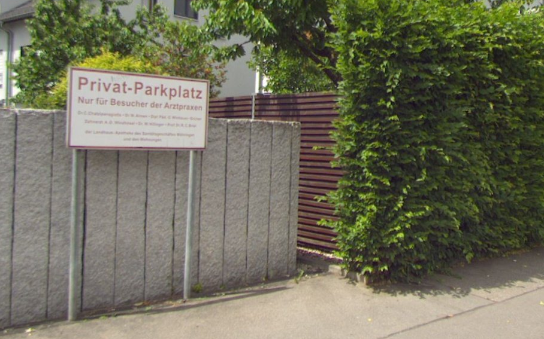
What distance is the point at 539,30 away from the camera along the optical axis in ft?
22.1

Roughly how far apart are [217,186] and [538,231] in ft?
15.0

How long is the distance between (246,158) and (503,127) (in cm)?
308

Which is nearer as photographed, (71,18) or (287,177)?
(287,177)

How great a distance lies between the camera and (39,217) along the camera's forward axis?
15.4 feet

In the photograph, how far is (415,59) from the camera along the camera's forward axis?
5.78m

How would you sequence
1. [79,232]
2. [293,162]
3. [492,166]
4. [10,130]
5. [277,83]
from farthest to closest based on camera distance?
[277,83] → [492,166] → [293,162] → [79,232] → [10,130]

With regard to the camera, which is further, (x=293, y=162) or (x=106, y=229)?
(x=293, y=162)

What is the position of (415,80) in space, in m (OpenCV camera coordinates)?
(1.42, -0.85, 5.78)

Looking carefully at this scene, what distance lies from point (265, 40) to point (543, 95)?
361 centimetres

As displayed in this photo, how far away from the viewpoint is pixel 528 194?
7156 mm

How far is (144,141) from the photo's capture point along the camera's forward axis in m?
4.98

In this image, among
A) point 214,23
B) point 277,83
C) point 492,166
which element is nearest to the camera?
point 492,166

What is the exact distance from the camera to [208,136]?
210 inches

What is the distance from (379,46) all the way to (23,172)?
10.7ft

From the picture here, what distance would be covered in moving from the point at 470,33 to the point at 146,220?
384 centimetres

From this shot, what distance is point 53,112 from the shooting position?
4702mm

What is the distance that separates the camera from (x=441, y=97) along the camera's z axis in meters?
6.06

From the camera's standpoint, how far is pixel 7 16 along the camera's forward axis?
28390mm

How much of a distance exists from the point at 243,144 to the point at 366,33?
1.55 metres

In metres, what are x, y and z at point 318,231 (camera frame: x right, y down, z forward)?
(0.57, 0.72, 7.15)

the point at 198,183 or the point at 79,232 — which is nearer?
the point at 79,232

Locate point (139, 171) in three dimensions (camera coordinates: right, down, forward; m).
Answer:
(-1.12, 0.01, 5.16)
